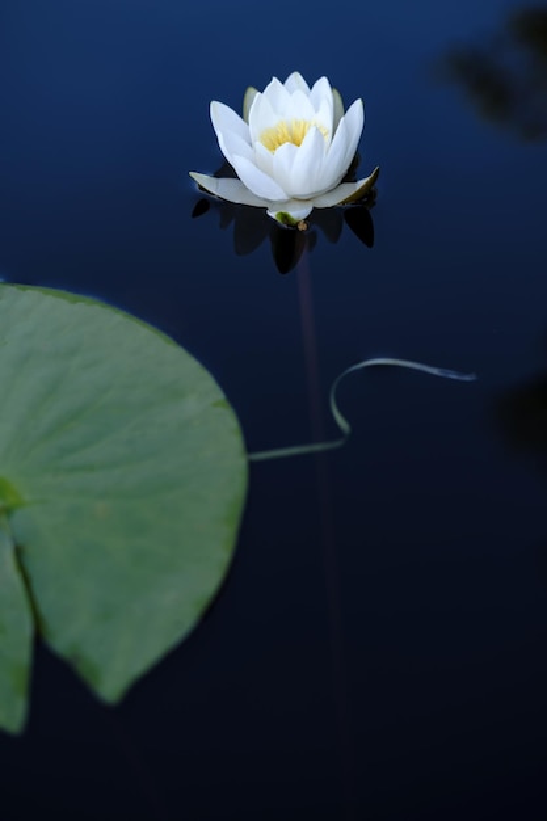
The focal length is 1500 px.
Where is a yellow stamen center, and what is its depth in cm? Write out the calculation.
Pixel: (289, 133)
Endpoints: (260, 140), (323, 126)
Size in the image = √((323 − 260)² + (140 − 126)²) = 65 px
True size ≈ 3.8 cm
Depth = focal length × true size ÷ size in the image = 1500 × 3.8 ÷ 65 = 87.7 cm
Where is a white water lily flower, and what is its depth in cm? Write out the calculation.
Pixel: (289, 150)
Endpoints: (190, 172), (360, 138)
Size in the image = √((360 − 190)² + (172 − 138)²) = 173 px
True size ≈ 10.1 cm
Depth = focal length × true size ÷ size in the image = 1500 × 10.1 ÷ 173 = 87.6 cm
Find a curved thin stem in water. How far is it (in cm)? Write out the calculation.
Pixel: (343, 417)
Endpoints: (251, 459), (445, 367)
Size in the image = √((445 − 251)² + (459 − 367)²) = 215 px
True size ≈ 11.5 cm
Depth = focal length × true size ÷ size in the image = 1500 × 11.5 ÷ 215 = 80.2 cm
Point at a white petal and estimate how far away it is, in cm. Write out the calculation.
Pixel: (344, 144)
Endpoints: (327, 189), (360, 100)
Size in the image = √((360 − 327)² + (189 − 100)²) = 95 px
True size ≈ 5.5 cm
Depth = focal length × true size ÷ size in the image = 1500 × 5.5 ÷ 95 = 86.8 cm
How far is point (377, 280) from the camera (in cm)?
87.0
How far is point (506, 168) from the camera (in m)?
0.916
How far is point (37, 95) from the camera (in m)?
0.997
